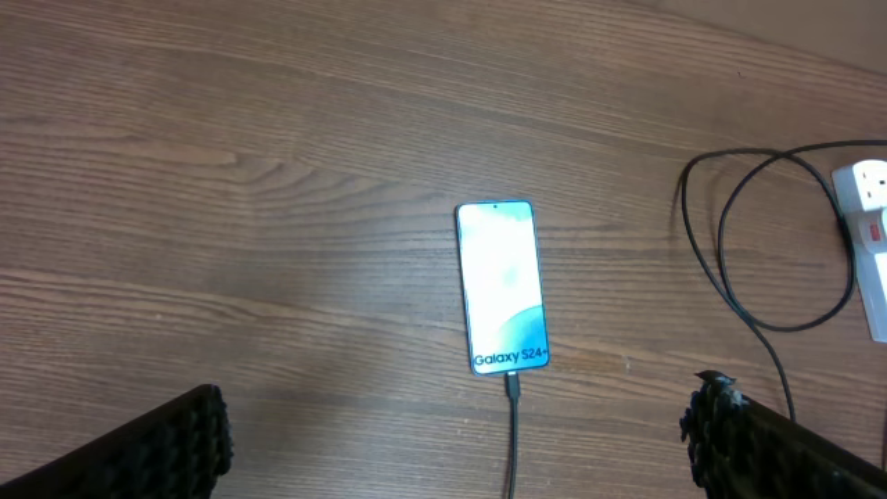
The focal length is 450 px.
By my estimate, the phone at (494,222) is 42 cm from the camera.
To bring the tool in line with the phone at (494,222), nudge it right.
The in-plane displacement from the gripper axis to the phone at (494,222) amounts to 5 cm to the right and 9 cm down.
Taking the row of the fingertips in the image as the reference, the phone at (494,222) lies above it.
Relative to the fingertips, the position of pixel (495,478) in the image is lower.
